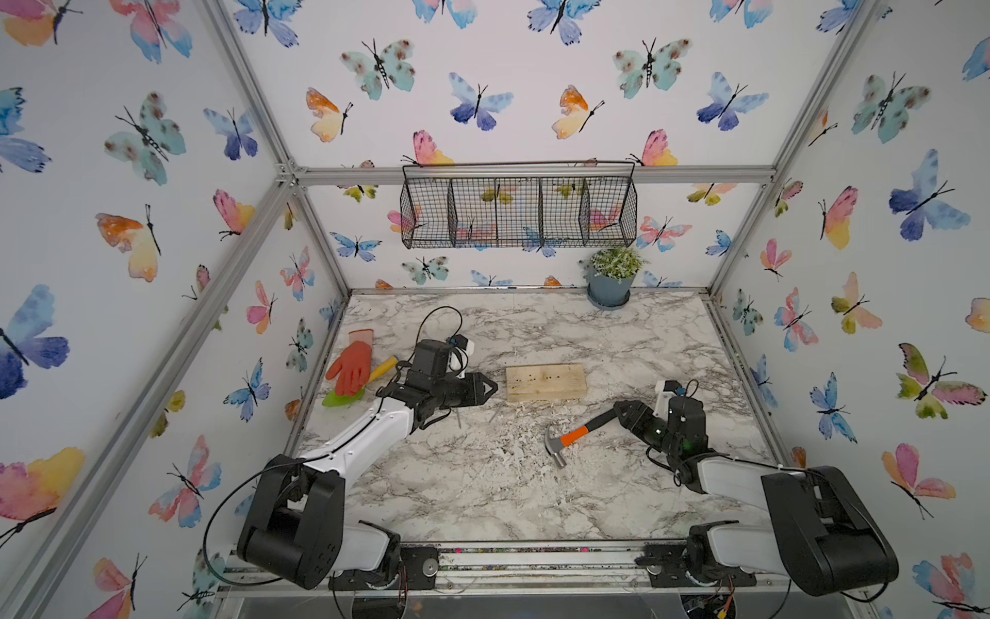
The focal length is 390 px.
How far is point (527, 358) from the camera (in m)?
1.07
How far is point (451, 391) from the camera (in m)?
0.74
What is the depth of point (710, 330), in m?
1.14
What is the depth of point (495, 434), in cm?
93.1
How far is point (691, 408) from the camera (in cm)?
72.0
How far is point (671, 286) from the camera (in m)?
1.28
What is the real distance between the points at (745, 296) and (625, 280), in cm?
36.1
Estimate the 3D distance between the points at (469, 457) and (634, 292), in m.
0.72
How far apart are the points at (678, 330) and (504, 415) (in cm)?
57.6
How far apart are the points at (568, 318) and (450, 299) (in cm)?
37.4
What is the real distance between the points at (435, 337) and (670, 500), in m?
0.72
